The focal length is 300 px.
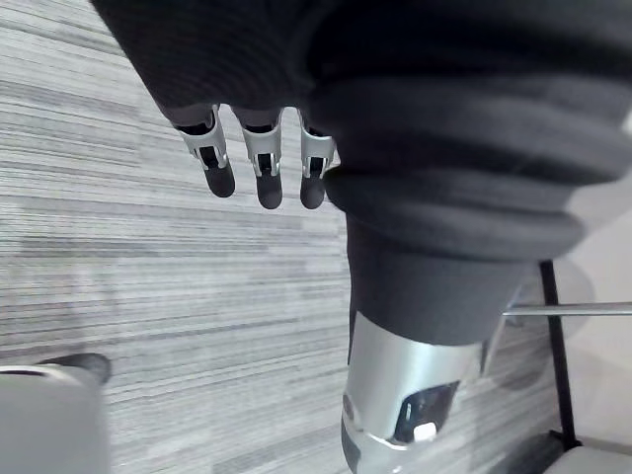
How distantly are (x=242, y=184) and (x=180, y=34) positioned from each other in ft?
1.936

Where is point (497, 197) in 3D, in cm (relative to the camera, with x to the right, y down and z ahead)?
(3.5, -1.0, 6.0)

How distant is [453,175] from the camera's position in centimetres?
5.8

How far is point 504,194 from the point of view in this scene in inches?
2.37

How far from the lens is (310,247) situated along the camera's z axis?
697 mm

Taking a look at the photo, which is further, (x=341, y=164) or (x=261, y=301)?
(x=261, y=301)

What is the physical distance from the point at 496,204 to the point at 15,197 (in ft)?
2.051

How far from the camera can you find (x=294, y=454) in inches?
24.19

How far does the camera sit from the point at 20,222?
0.438m

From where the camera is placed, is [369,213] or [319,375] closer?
[369,213]

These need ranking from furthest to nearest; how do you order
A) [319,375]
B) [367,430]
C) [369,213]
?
[319,375] > [367,430] > [369,213]

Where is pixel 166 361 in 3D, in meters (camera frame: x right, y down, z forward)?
(-0.270, 0.197, 0.513)

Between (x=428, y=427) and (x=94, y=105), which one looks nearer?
(x=428, y=427)

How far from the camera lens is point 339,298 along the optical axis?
2.371 ft

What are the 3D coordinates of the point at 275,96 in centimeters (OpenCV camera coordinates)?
(-1.3, -3.9, 7.8)

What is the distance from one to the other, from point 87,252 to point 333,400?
0.561m

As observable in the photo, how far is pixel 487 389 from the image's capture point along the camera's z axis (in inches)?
39.37

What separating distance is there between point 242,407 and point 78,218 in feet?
1.423

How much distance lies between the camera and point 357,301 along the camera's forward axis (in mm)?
85

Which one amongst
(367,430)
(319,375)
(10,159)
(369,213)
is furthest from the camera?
(319,375)

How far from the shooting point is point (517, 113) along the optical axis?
0.052m

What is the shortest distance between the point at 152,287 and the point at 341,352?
425 millimetres

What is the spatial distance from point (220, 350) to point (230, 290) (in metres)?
0.111
